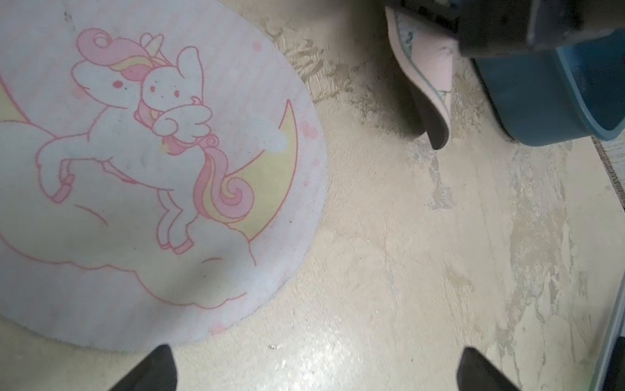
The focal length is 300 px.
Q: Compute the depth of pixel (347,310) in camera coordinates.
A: approx. 18.6 centimeters
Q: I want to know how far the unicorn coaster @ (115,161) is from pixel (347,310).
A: approx. 14.4 centimeters
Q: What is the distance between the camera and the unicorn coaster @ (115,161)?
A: approx. 14.4 centimeters
